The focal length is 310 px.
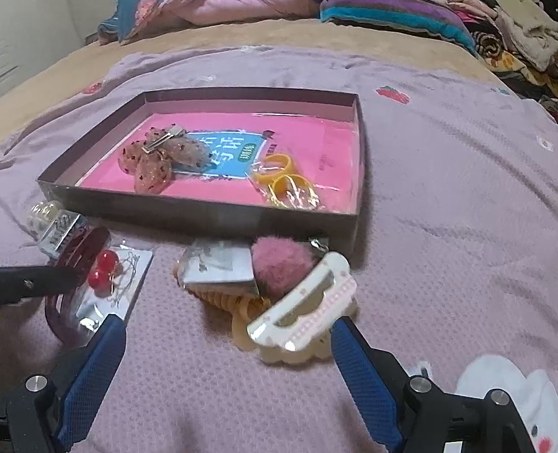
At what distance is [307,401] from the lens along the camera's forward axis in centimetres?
15.0

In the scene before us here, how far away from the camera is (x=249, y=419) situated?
14.2cm

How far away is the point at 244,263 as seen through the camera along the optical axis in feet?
0.606

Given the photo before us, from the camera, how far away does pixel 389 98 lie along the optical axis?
0.419 metres

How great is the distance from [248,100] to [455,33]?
1055 millimetres

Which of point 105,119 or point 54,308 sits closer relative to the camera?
point 54,308

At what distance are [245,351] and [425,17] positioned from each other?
4.121 ft

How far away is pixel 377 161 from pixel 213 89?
234 mm

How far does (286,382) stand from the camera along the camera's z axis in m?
0.158

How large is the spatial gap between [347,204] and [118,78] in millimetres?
557

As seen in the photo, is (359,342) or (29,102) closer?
(359,342)

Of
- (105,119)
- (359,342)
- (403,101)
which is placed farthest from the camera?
(403,101)

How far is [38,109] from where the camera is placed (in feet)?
1.911

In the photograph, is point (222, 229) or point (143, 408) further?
point (222, 229)

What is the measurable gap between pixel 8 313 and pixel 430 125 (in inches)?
19.80

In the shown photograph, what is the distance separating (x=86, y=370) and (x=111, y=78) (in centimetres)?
64.0

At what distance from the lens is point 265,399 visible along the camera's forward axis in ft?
0.494

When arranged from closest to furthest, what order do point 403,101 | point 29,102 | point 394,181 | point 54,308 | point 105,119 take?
point 54,308 < point 394,181 < point 105,119 < point 403,101 < point 29,102

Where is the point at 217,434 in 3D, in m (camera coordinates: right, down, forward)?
(-0.028, 0.110, 0.135)

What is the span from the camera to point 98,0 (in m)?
1.786

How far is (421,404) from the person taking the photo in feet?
0.221

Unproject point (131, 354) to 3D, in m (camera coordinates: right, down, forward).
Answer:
(-0.089, 0.080, 0.165)

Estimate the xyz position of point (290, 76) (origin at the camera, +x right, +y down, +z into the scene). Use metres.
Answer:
(0.027, -0.252, 0.483)
